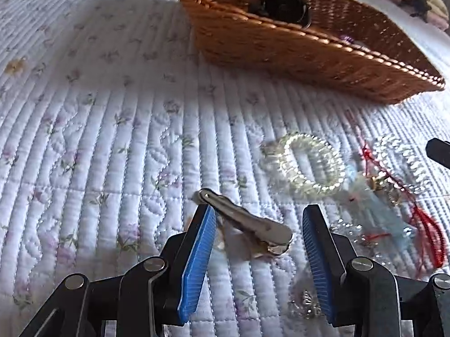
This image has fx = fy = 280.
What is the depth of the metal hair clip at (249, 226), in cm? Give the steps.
True size ≈ 5.7 cm
Opposite edges: (193, 200), (289, 245)
Size in pixels = √((289 - 193)² + (245 - 200)²) = 106 px
Distance from the camera = focal length · true size / size in pixels = 280 · 5.7 / 106 = 15.1 cm
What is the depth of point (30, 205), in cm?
10.6
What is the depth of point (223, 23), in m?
0.180
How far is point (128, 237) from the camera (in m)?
0.120
